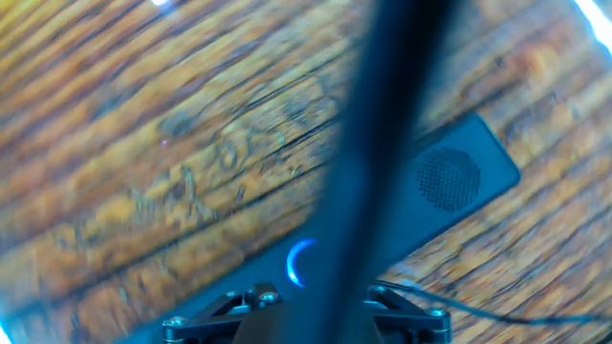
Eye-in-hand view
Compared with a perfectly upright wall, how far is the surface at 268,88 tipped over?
90 deg
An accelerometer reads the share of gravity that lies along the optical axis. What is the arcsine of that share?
87 deg
